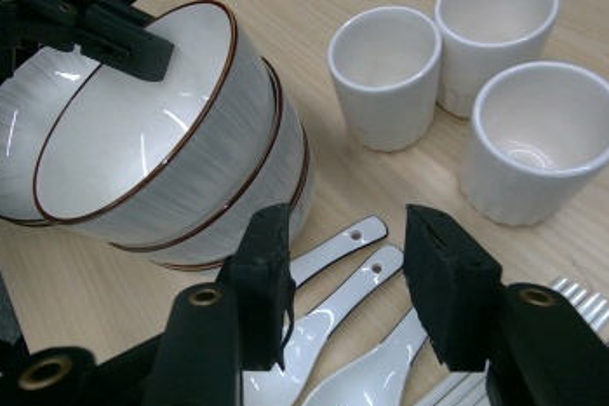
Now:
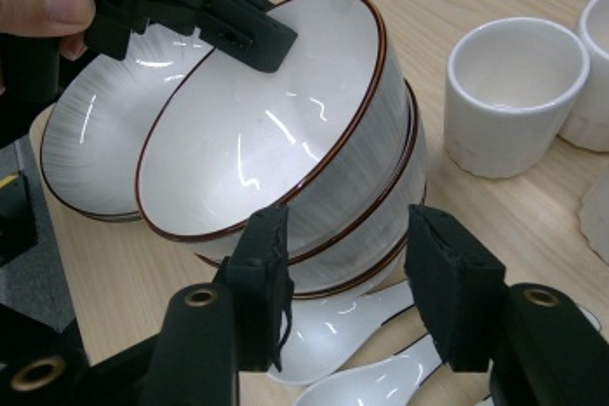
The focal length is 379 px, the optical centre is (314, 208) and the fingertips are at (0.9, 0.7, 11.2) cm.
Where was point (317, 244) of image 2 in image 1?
[209, 216]
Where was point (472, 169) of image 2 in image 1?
[369, 145]
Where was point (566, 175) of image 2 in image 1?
[450, 142]
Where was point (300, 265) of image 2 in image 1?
[193, 239]
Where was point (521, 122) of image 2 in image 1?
[390, 99]
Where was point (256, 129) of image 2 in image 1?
[157, 128]
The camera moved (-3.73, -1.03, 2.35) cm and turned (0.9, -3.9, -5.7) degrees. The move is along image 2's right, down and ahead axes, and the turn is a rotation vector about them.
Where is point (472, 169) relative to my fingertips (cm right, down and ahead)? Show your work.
In image 1: (369, 145)
Lens distortion: small
With the camera's turn undone = (369, 145) rotated by (-0.9, 3.9, 5.7) degrees = (401, 157)
Shift in x = 401 − 472 = -71 px
Pixels from centre = 401 − 314 = 87 px
Depth = (focal length × move right − pixels from centre × move ahead) ÷ shift = (379 × (-3.73) − 87 × 2.35) ÷ (-71) = (-1413.67 − 204.45) ÷ (-71) = -1618.12 ÷ (-71) = 22.8 cm
Right of the camera = (x − centre x) × depth ÷ focal length = (472 − 314) × 22.8 ÷ 379 = 9.5 cm
Down from the camera = (y − centre y) × depth ÷ focal length = (169 − 208) × 22.8 ÷ 379 = -2.3 cm
Offset = (right, down, depth) − fingertips = (9.5, -2.3, 22.8) − (0.9, 0.7, 11.2) = (8.6, -3.0, 11.6) cm
Is that point where the fingertips would close? no
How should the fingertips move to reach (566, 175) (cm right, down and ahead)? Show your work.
In image 1: (450, 142)
Lens distortion: small
With the camera's turn undone = (450, 142) rotated by (-0.9, 3.9, 5.7) degrees = (485, 162)
Shift in x = 485 − 566 = -81 px
Pixels from centre = 485 − 314 = 171 px
Depth = (focal length × move right − pixels from centre × move ahead) ÷ shift = (379 × (-3.73) − 171 × 2.35) ÷ (-81) = (-1413.67 − 401.85) ÷ (-81) = -1815.52 ÷ (-81) = 22.4 cm
Right of the camera ≈ 15.1 cm
Down from the camera ≈ -2.0 cm
Offset = (right, down, depth) − fingertips = (15.1, -2.0, 22.4) − (0.9, 0.7, 11.2) = (14.2, -2.7, 11.2) cm
Is that point where the fingertips would close? no
